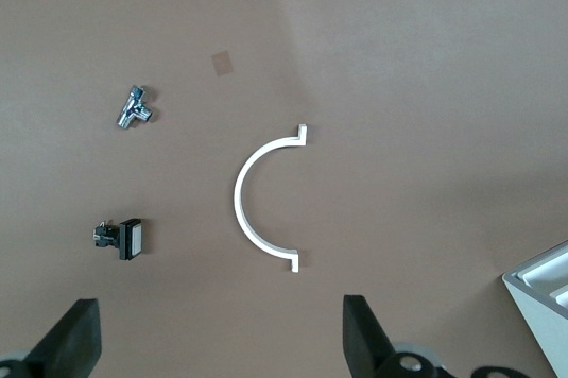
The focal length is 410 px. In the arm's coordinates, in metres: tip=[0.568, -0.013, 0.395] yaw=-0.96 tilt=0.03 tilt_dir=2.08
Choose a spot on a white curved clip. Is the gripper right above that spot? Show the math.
White curved clip: pixel (292, 140)
Going straight down, the gripper lands at: (252, 170)
Offset right in the image ≈ 0.054 m
Offset up in the image ≈ 0.041 m
Image right, in the arm's axes = (cos(yaw), sin(yaw)) = (cos(-0.96), sin(-0.96)) = (0.574, -0.819)
Image up, in the arm's axes = (-sin(yaw), cos(yaw)) = (0.819, 0.574)
Move = offset right × image right + offset up × image up = 0.054 × (0.574, -0.819) + 0.041 × (0.819, 0.574) = (0.065, -0.021) m
Goal = tip + move = (0.568, -0.013) + (0.065, -0.021) = (0.633, -0.034) m
Distance to move = √(0.065² + (-0.021)²) = 0.068 m
Lined up (within 0.02 m)? 0.068 ≥ 0.02, so no
